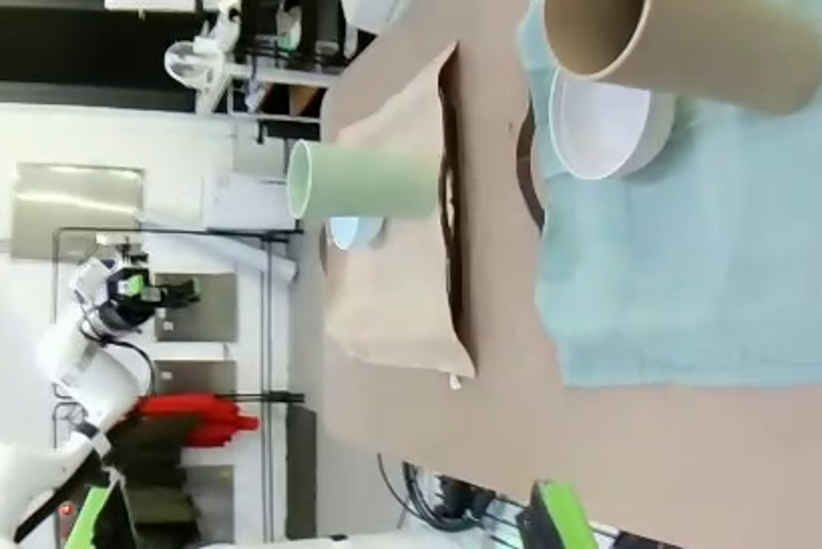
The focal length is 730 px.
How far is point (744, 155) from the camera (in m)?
0.401
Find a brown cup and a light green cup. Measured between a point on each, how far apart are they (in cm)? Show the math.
Brown cup: at (678, 33), depth ≈ 29.1 cm
Light green cup: at (334, 179), depth ≈ 77.6 cm
Gap across the image ≈ 14.7 cm
Depth gap = 77.6 - 29.1 = 48.5 cm
Distance = √(gap across the image² + depth gap²) = √(14.7² + 48.5²) = 50.7 cm
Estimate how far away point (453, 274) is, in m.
0.773
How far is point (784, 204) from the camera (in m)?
0.372
